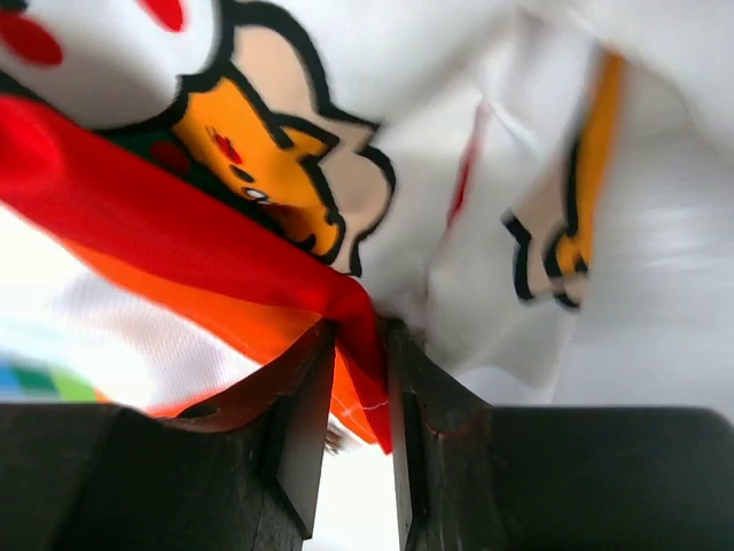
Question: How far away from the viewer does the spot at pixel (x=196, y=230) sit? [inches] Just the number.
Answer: 4.9

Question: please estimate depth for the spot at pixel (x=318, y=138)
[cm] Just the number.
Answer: 11.2

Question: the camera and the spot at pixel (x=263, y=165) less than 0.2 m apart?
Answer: yep

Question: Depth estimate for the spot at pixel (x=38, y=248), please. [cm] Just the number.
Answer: 14.3

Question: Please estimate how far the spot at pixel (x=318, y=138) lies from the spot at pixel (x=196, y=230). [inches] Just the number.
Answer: 1.7

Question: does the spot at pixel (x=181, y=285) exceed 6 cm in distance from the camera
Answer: yep

